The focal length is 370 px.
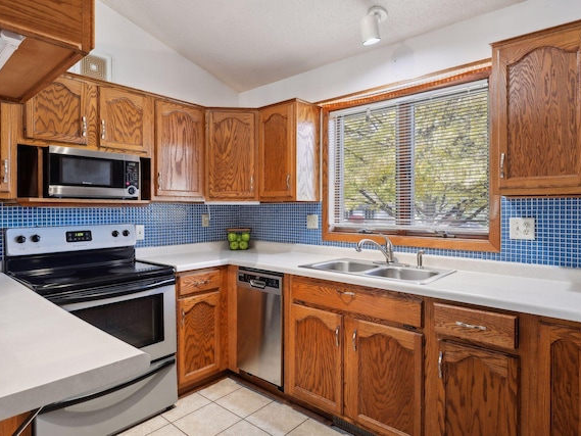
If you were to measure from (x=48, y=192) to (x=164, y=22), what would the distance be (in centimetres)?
146

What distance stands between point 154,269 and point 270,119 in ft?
4.50

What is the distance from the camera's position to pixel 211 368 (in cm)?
262

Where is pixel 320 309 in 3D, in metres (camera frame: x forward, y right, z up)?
(2.15, 0.18, -0.54)

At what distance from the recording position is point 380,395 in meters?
1.89

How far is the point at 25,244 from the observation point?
7.25 feet

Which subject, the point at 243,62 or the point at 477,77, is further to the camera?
the point at 243,62

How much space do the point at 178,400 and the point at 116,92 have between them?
80.9 inches

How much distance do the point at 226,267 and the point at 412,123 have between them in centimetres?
165

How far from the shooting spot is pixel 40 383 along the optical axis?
28.8 inches

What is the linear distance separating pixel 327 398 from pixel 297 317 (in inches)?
19.3

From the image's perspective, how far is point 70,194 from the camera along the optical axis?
2131mm

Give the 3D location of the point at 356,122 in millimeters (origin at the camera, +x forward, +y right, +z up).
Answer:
(2748, 501, 723)

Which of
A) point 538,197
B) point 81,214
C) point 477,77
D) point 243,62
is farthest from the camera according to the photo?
point 243,62

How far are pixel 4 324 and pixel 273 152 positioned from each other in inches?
79.1

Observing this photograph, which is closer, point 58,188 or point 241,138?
point 58,188

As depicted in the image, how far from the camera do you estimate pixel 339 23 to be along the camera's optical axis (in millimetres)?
2321

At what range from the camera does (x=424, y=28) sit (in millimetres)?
2213

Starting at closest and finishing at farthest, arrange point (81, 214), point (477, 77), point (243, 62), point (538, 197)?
1. point (538, 197)
2. point (477, 77)
3. point (81, 214)
4. point (243, 62)

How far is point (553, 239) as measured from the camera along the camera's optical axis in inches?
72.8

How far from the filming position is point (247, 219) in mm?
3458

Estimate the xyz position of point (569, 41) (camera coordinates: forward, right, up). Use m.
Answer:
(1.54, 1.19, 0.76)
